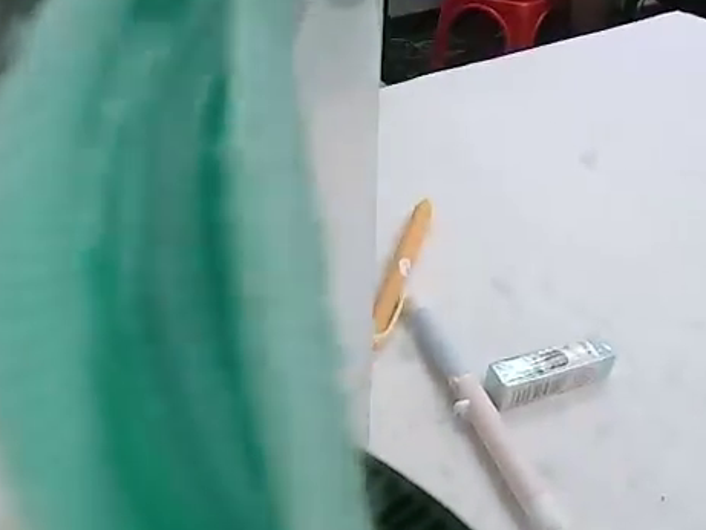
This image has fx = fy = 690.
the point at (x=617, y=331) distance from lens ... 35.1 centimeters.
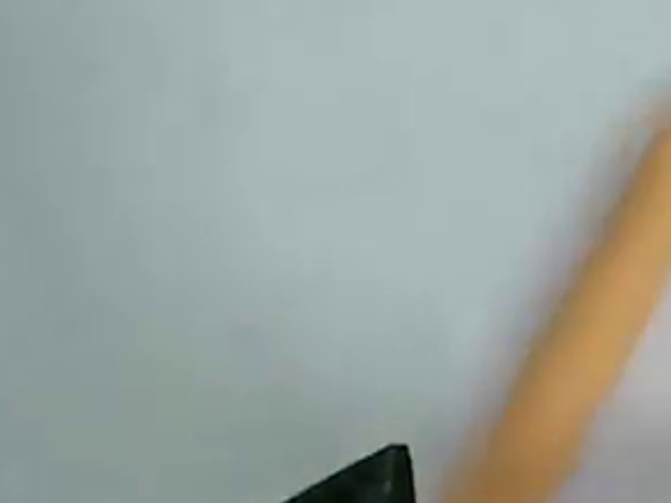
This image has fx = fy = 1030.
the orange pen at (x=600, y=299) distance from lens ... 14.7 centimeters.
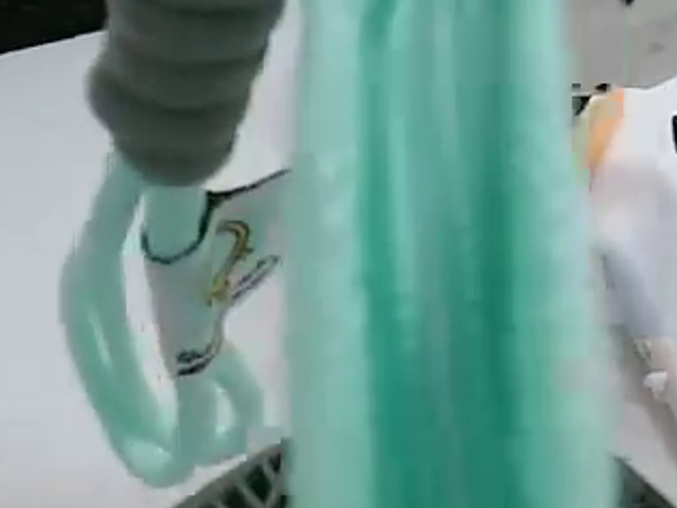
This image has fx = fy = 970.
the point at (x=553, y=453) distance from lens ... 7.9 centimeters.
